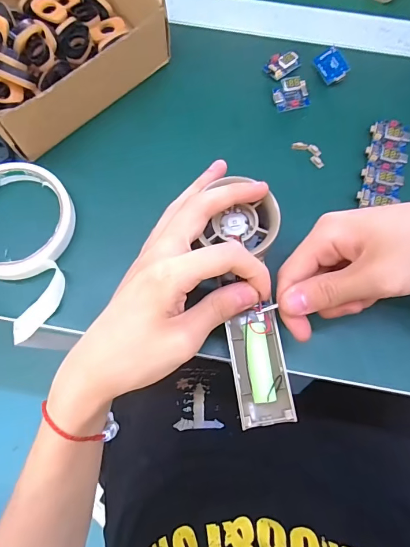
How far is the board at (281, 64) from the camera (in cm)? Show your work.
Endpoints: (267, 75), (297, 53)
Actual span ≈ 3.3 cm
Span in pixels = √((297 − 267)² + (75 − 53)²) = 37 px
Focal length ≈ 380 px
Depth = focal length × actual span ÷ span in pixels = 380 × 3.3 ÷ 37 = 33.9 cm
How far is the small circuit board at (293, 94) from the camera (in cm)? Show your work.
Endpoints: (272, 98), (307, 90)
Actual span ≈ 3.2 cm
Span in pixels = √((307 − 272)² + (98 − 90)²) = 36 px
Depth = focal length × actual span ÷ span in pixels = 380 × 3.2 ÷ 36 = 33.8 cm
